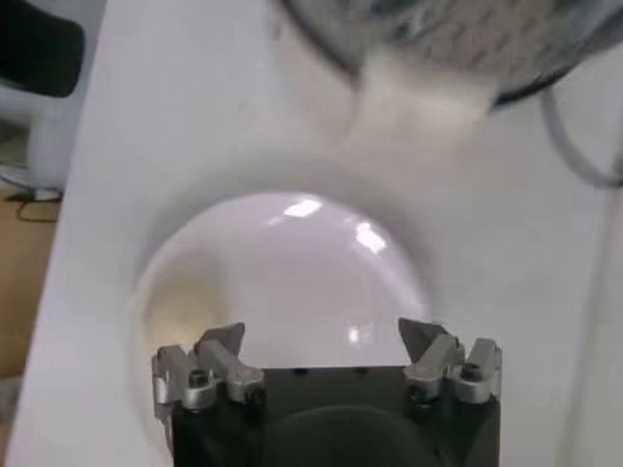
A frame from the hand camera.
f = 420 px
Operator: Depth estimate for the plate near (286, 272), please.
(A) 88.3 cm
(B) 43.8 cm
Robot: B
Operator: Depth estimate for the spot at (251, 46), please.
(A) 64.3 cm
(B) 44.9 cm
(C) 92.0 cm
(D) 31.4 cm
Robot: B
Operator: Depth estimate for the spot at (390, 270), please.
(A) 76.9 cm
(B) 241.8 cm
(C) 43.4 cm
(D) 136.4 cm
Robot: C
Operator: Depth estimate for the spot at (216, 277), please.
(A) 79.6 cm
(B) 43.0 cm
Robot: B
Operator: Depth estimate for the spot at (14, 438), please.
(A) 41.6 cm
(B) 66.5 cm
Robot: A
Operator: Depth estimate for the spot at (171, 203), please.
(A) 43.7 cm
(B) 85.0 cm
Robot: A
